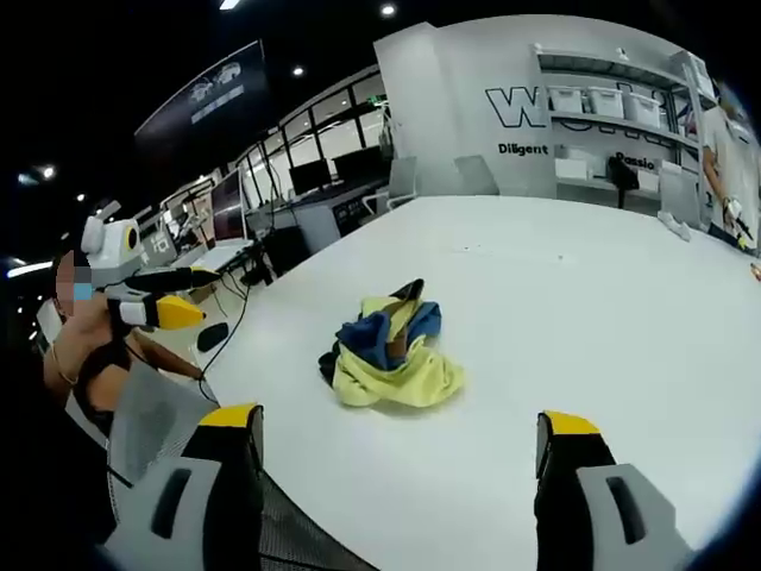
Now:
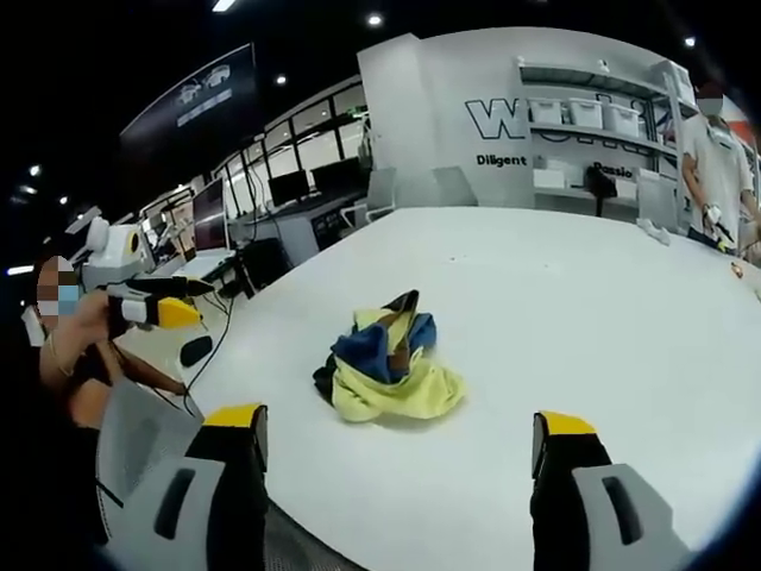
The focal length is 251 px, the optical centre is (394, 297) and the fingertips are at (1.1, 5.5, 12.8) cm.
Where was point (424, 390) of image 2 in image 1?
[421, 378]
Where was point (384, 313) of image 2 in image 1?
[390, 301]
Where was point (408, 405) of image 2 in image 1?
[403, 392]
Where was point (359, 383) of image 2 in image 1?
[359, 369]
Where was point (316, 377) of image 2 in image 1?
[322, 362]
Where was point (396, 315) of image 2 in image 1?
[401, 304]
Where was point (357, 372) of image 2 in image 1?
[358, 359]
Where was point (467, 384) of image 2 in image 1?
[467, 375]
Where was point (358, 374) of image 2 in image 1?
[359, 360]
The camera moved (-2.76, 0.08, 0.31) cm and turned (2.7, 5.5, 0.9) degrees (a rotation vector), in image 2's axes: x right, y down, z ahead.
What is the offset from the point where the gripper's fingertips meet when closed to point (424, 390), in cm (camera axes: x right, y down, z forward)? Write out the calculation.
Match in image 1: (421, 378)
Lens distortion: small
With the camera's turn undone = (421, 378) rotated by (-2.7, -5.5, -0.9) degrees = (398, 390)
Parallax in x = 398 - 424 = -26 px
Pixels from centre = 398 - 394 = 4 px
Depth = (focal length * move right - pixels from centre * move ahead) / parallax = (251 * (-2.76) - 4 * 0.31) / (-26) = (-692.76 - 1.24) / (-26) = -694 / (-26) = 26.7 cm
Right of the camera: about 3.5 cm
Down from the camera: about 10.4 cm
Offset = (right, down, depth) - fingertips = (3.5, 10.4, 26.7) - (1.1, 5.5, 12.8) = (2.4, 4.9, 13.9) cm
Would the fingertips close on that exact spot? no
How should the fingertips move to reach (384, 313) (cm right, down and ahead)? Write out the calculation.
Match in image 1: (390, 301)
Lens distortion: small
With the camera's turn undone = (390, 301) rotated by (-2.7, -5.5, -0.9) degrees = (366, 313)
Parallax in x = 366 - 384 = -18 px
Pixels from centre = 366 - 394 = -28 px
Depth = (focal length * move right - pixels from centre * move ahead) / parallax = (251 * (-2.76) - (-28) * 0.31) / (-18) = (-692.76 - (-8.68)) / (-18) = -684.08 / (-18) = 38.0 cm
Right of the camera = (x - centre x) * depth / focal length = (384 - 394) * 38.0 / 251 = -1.5 cm
Down from the camera = (y - centre y) * depth / focal length = (313 - 297) * 38.0 / 251 = 2.4 cm
Offset = (right, down, depth) - fingertips = (-1.5, 2.4, 38.0) - (1.1, 5.5, 12.8) = (-2.6, -3.1, 25.2) cm
Would the fingertips close on that exact spot? no
